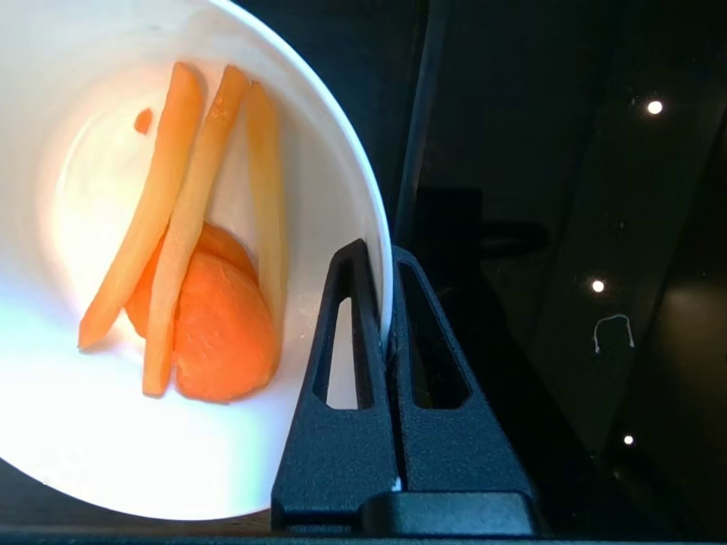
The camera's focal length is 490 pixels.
How far is the surface at (130, 203) away from the surface at (70, 277)?
Answer: approx. 32 millimetres
Measure the straight-line distance from the surface at (73, 266) to the surface at (122, 185).
Answer: approx. 32 millimetres
Of the surface at (2, 147) and the surface at (130, 203), which one is farther from the camera?
Answer: the surface at (130, 203)
How far away from the viewer does the surface at (92, 222) sit?
Answer: approx. 160 millimetres
Could you check if the surface at (122, 185) is closer to the camera than 90 millimetres? Answer yes or no.
Answer: no
Tell me the distance from the viewpoint to the surface at (73, 266).
Answer: approx. 160 millimetres
